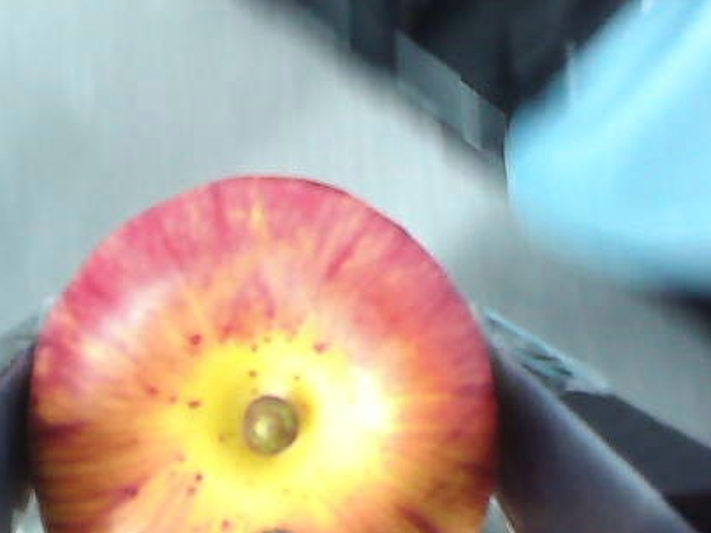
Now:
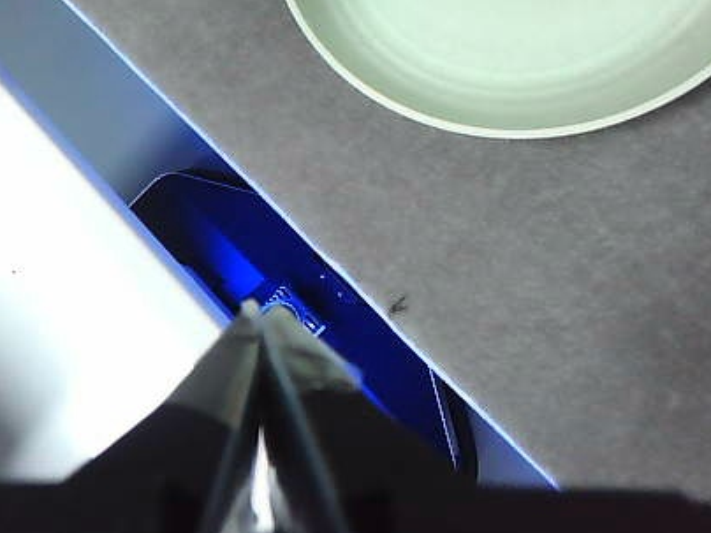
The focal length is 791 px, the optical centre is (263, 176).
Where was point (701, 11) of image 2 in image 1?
out of view
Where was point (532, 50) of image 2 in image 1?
out of view
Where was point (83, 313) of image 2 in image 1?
out of view
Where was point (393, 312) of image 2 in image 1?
out of view
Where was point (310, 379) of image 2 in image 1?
on the gripper
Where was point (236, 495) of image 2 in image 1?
on the gripper
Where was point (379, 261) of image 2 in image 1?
out of view
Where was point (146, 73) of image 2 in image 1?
out of view
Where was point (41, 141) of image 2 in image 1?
out of view
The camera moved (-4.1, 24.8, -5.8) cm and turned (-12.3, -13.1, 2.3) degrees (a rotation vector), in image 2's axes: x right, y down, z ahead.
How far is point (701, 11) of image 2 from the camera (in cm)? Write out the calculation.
Match in image 1: out of view, so can't triangulate
Depth ≈ 29.6 cm
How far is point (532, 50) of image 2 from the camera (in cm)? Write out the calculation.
Match in image 1: out of view, so can't triangulate
Depth ≈ 31.2 cm
